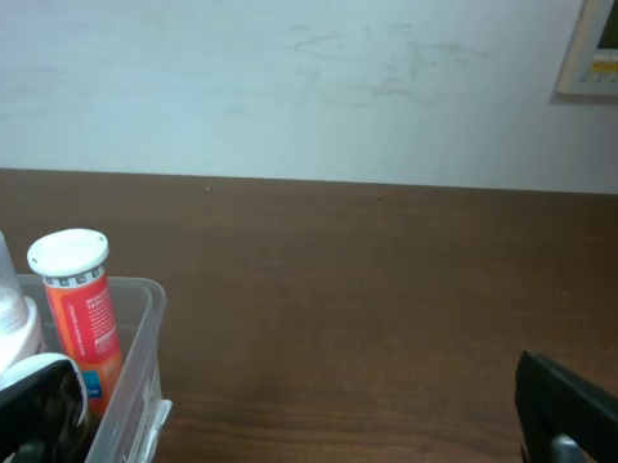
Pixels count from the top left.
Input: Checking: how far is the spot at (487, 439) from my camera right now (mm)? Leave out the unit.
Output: 277
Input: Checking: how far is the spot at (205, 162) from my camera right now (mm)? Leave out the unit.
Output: 626
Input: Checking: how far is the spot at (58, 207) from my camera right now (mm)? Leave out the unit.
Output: 513
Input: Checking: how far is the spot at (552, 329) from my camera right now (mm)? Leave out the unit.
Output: 375
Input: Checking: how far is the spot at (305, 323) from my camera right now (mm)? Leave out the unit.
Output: 360
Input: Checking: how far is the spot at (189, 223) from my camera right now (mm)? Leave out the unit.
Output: 500
